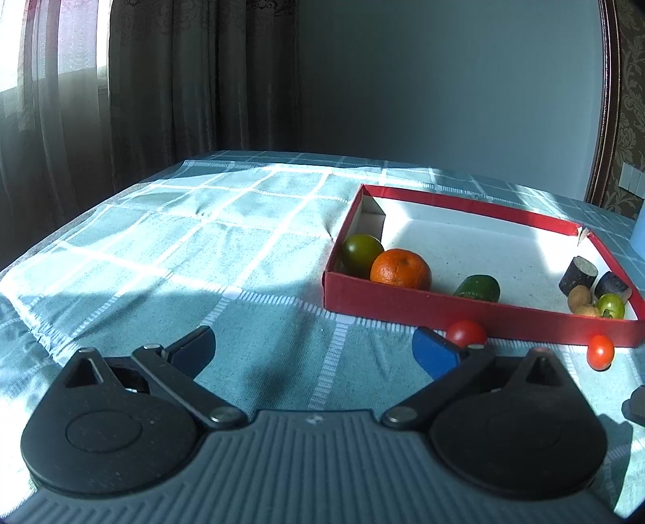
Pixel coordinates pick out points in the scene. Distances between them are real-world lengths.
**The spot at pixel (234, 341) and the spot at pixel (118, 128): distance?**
75.4 centimeters.

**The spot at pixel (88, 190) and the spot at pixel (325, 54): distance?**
102.4 centimeters.

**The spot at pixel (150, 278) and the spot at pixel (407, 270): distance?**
20.8 centimeters.

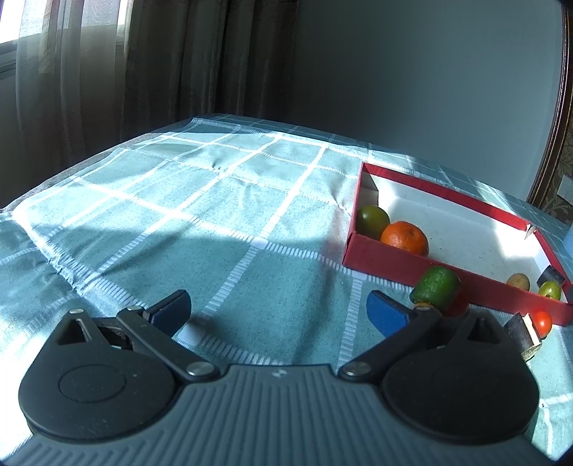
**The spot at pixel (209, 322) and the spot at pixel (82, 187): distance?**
25.6 centimeters.

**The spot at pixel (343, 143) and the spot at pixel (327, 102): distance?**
72.4 centimeters.

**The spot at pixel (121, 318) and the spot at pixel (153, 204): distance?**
19.3 centimeters.

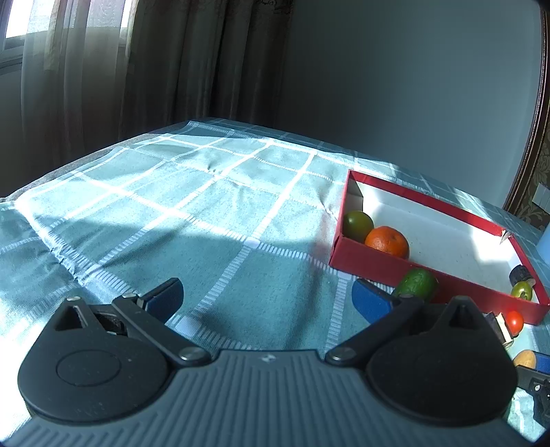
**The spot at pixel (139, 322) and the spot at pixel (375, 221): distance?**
29.2 centimeters.

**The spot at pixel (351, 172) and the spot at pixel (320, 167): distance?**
8.8 centimeters.

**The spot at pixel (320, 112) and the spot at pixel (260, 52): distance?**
41.7 centimeters.

